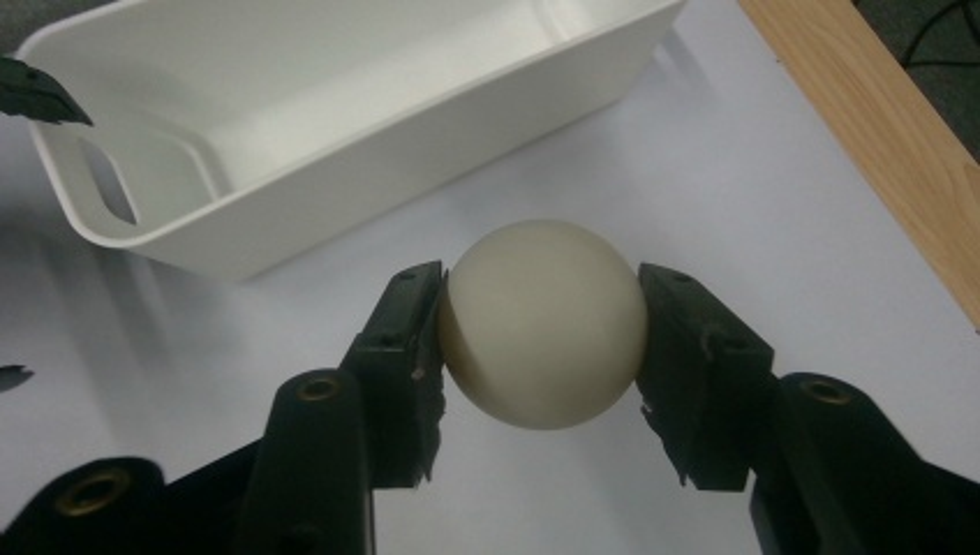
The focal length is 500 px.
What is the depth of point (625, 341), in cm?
9.0
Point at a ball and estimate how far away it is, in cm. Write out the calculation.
Location: (542, 306)
Edges: (440, 324), (646, 324)
Apparent span = 646 − 440 = 206 px
True span ≈ 3.8 cm
Depth = focal length × true span / apparent span = 500 × 3.8 / 206 = 9.2 cm
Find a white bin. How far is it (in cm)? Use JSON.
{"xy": [287, 114], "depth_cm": 29.3}
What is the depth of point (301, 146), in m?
0.291
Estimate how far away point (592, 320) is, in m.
0.089
